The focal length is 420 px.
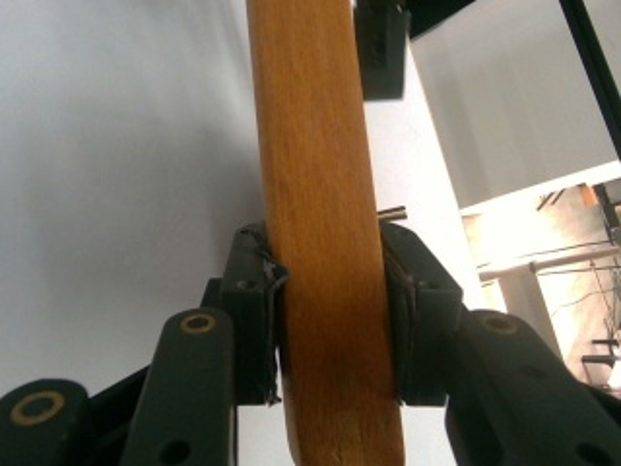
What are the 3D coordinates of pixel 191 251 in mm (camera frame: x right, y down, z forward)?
(-57, 9, 197)

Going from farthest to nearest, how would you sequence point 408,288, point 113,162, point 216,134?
point 216,134 > point 113,162 > point 408,288

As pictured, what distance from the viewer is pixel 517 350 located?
0.216 feet

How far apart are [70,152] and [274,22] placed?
0.121 metres

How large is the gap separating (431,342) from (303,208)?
34mm

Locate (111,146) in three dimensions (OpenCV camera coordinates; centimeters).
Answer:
(-8.7, -3.8, 17.9)

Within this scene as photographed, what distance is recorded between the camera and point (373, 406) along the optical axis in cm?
8.0

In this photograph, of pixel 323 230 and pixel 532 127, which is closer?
pixel 323 230

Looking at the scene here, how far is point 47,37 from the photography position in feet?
0.552

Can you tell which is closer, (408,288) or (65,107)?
(408,288)

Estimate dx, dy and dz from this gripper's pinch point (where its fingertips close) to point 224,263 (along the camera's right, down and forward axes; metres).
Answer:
(-0.046, 0.009, 0.097)

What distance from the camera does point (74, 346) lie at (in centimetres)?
14.8

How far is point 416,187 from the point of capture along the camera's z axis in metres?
0.406

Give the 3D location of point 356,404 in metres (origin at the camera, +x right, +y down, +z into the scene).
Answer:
(0.008, 0.032, 0.080)

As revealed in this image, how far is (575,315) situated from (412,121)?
2.544 meters

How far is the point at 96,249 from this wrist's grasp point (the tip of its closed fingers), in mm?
101

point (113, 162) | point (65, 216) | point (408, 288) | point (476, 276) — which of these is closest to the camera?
point (408, 288)

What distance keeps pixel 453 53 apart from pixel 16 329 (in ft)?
6.243

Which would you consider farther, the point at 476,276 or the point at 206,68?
the point at 476,276

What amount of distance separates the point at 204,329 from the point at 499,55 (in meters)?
1.861

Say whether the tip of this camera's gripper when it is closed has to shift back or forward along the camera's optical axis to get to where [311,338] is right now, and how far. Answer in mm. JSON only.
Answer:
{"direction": "back", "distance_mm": 33}

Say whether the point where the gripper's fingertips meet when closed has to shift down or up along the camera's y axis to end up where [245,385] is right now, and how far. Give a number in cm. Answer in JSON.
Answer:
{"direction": "down", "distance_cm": 2.1}

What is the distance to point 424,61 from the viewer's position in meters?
1.816

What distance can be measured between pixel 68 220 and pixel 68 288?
26 millimetres

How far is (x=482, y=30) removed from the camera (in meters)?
1.675

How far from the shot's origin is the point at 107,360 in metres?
0.155

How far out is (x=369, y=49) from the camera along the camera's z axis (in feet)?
0.602
